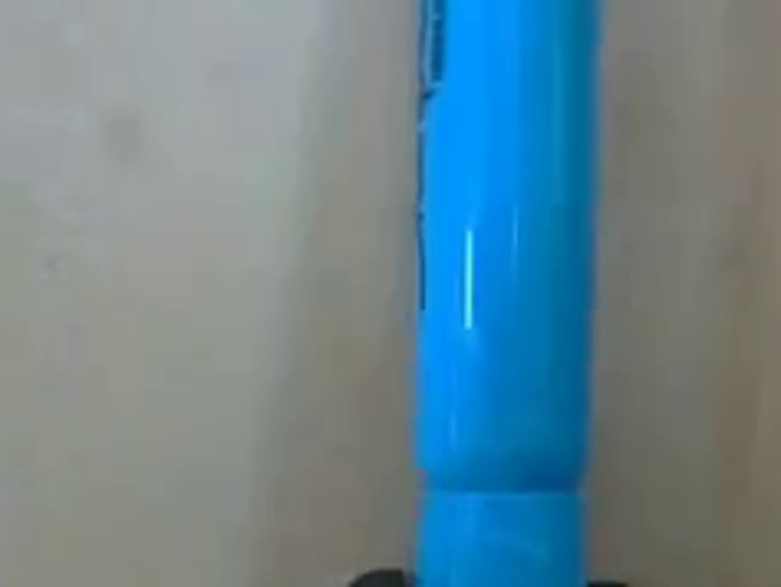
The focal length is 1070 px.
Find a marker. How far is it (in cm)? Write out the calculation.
Location: (509, 229)
Edge pixels: (420, 314), (591, 315)
Apparent span = √((591 - 420)² + (315 - 314)²) = 171 px
Actual span ≈ 1.5 cm
Depth = focal length × actual span / apparent span = 1070 × 1.5 / 171 = 9.4 cm
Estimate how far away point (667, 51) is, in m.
0.111
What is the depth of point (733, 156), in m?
0.112
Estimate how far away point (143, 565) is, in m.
0.108
